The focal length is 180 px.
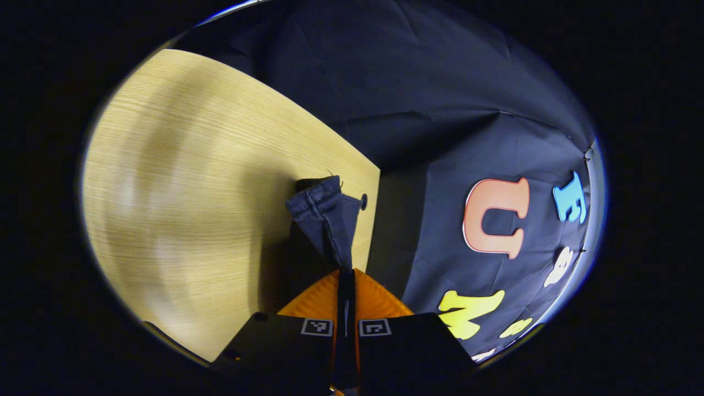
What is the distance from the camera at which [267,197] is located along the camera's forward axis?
0.699 feet

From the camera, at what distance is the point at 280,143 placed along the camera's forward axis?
0.218 metres

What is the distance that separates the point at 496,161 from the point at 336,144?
0.533 m

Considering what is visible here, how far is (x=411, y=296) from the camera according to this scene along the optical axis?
526mm

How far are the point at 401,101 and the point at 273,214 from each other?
57.1 centimetres

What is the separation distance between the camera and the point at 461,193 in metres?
0.487

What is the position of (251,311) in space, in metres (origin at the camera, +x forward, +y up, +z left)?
(0.183, -0.185, 0.148)

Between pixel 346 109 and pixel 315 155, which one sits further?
pixel 346 109

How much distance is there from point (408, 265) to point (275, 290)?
45.2cm

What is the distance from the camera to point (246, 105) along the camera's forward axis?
5.93 inches

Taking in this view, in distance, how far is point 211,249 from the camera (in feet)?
0.465

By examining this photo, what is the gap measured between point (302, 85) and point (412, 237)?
0.724 m

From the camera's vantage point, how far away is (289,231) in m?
0.256

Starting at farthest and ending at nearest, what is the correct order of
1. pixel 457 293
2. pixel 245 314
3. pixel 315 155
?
pixel 457 293
pixel 315 155
pixel 245 314

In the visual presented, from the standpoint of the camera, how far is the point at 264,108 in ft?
0.578

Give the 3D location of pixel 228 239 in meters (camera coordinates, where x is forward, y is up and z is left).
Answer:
(0.163, -0.049, 0.141)

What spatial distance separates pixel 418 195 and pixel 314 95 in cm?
55.3

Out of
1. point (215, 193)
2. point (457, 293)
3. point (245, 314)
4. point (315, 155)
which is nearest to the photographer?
point (215, 193)

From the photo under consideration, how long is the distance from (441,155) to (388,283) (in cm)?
54.7

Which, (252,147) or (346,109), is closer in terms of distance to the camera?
(252,147)

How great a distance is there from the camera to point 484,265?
1.427 ft

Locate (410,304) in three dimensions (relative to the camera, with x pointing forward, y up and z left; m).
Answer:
(0.524, -0.435, -0.224)

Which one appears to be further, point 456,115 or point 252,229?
point 456,115
